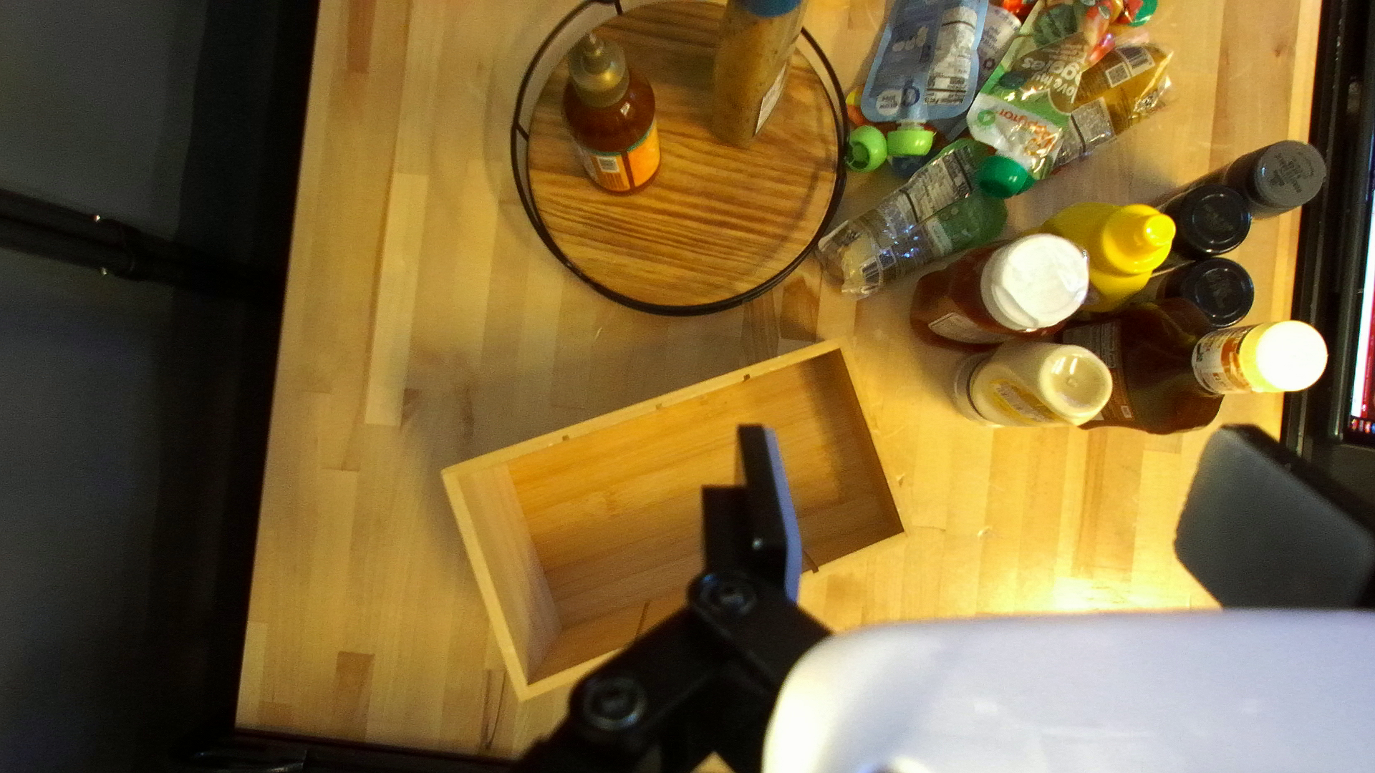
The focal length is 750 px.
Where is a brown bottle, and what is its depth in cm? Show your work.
Position in the image: (609, 95)
Edge pixels: (565, 117), (654, 108)
Size in pixels = √((654 − 565)² + (117 − 108)²) = 89 px
Physical size ≈ 5.3 cm
Depth = focal length × physical size ÷ size in pixels = 750 × 5.3 ÷ 89 = 44.7 cm
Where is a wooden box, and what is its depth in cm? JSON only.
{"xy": [580, 500], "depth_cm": 56.2}
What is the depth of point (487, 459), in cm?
45.1
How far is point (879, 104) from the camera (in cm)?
55.5
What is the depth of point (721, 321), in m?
0.573
